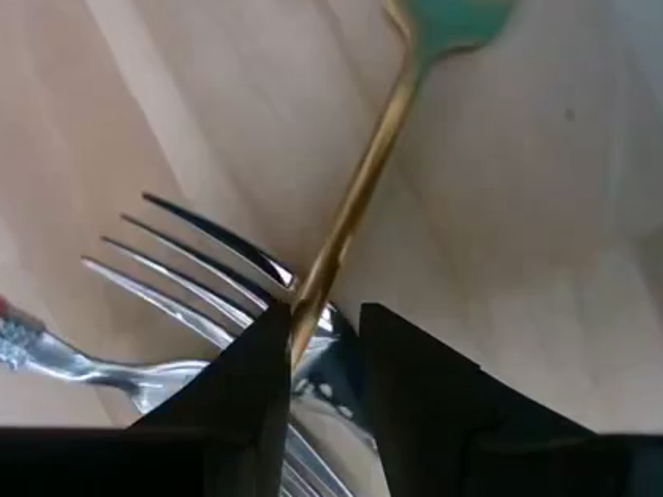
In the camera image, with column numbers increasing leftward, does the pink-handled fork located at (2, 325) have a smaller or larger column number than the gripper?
larger
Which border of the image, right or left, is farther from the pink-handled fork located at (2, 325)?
right
